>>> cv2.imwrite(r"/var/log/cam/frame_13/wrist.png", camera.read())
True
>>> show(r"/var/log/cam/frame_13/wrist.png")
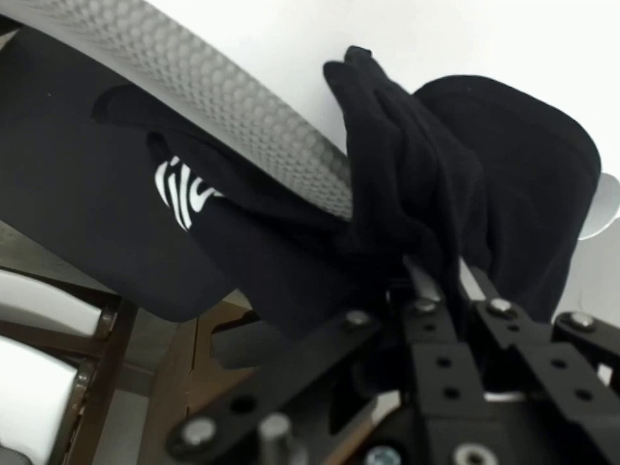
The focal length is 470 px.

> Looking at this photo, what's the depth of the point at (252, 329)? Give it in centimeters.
74.5cm
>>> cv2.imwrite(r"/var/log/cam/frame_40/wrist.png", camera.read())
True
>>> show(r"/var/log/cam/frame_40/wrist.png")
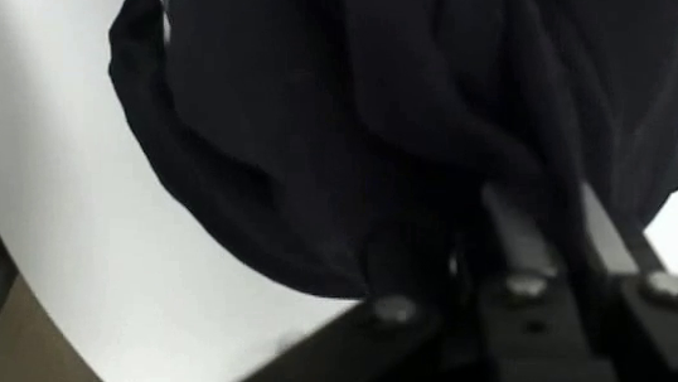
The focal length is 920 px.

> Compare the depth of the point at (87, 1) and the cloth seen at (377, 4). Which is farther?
the point at (87, 1)
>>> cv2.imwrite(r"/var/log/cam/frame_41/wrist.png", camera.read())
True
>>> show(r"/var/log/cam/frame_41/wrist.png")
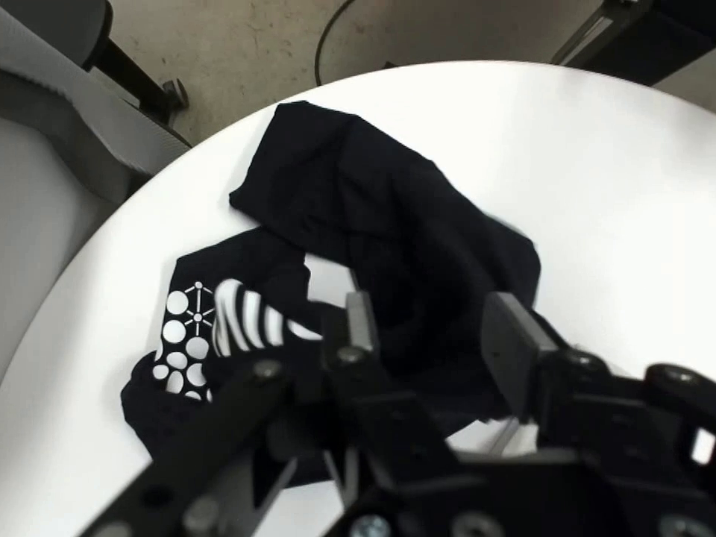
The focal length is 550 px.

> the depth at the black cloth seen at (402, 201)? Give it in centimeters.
45.7cm
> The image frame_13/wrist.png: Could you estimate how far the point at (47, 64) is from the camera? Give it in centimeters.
71.1cm
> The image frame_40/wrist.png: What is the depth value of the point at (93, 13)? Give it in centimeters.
54.8cm
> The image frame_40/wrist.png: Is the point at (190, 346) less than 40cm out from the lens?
no
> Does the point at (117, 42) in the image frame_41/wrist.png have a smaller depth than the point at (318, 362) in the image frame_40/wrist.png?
no
